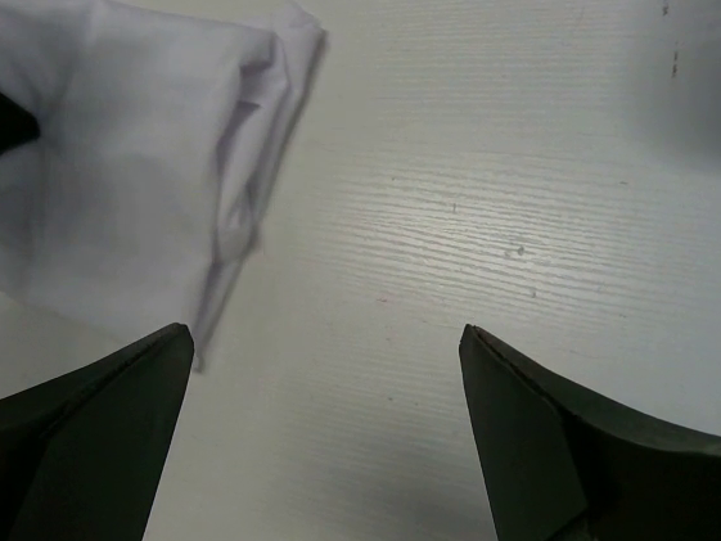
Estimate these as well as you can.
Q: Say how far the spot at (630, 103) is from the spot at (708, 133). In centimeters, please. Number only.
A: 3.7
Q: For the log: distance between the spot at (336, 397) and the spot at (562, 39)? In centimeters, please. Number only.
A: 22.4
Q: Compare the spot at (336, 397) with the spot at (686, 261): which one is closer to the camera?
A: spot at (686, 261)
Q: From this vantage point, how far off is the spot at (447, 278)? In centimeters, please. Number only.
A: 26.5
Q: How far back from the lens is the spot at (630, 103)? In centimeters, please. Number only.
A: 25.0
Q: In the actual world, the spot at (539, 156) is how far from the spot at (447, 278)? In centimeters, please. Number only.
A: 7.7
Q: How far is the spot at (708, 133) from where the picture was taken? In centimeters, please. Number only.
A: 23.8
Q: Is the gap between the camera and the spot at (562, 39) smaller than 50 cm?
A: yes
